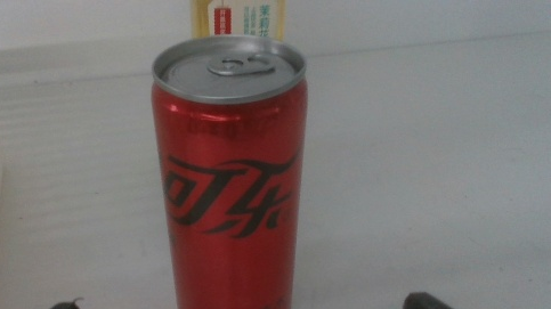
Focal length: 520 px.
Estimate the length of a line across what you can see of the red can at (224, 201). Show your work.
Physical span ≈ 5.3 cm
Edge pixels: (164, 201), (298, 201)
Apparent span = 298 − 164 = 134 px
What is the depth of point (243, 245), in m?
0.200
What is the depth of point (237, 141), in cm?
17.2
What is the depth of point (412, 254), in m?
0.313
